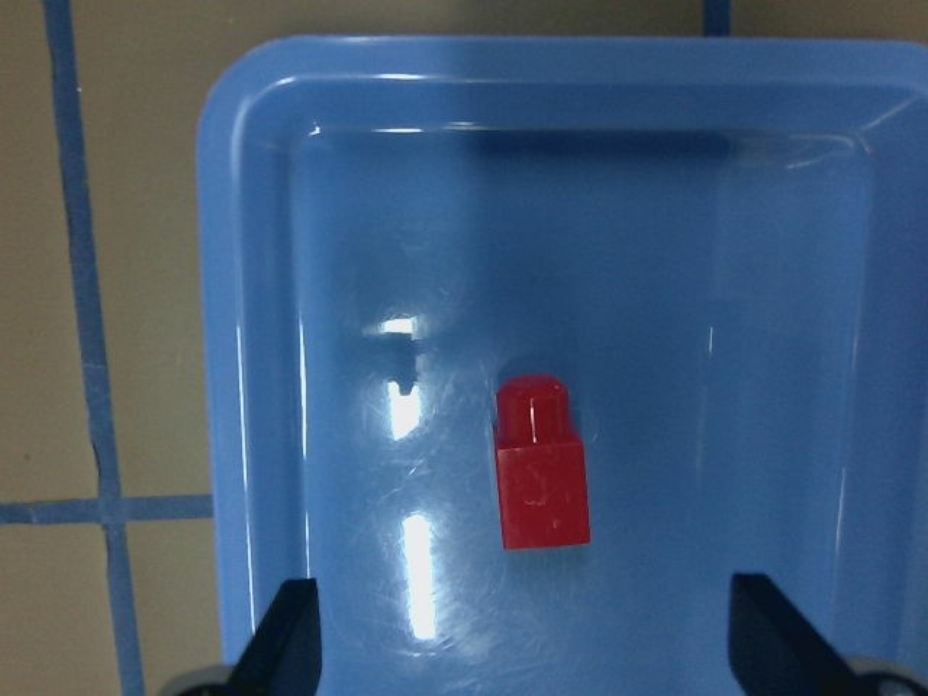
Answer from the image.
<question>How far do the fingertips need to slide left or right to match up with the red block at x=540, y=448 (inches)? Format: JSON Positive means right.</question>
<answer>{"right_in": 0.5}</answer>
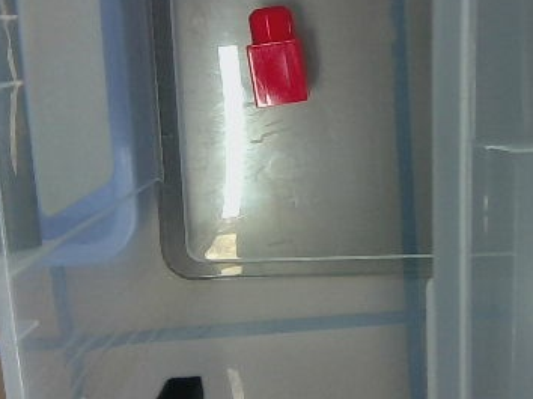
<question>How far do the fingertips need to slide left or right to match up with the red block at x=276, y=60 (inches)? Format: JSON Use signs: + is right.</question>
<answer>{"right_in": -2.5}</answer>
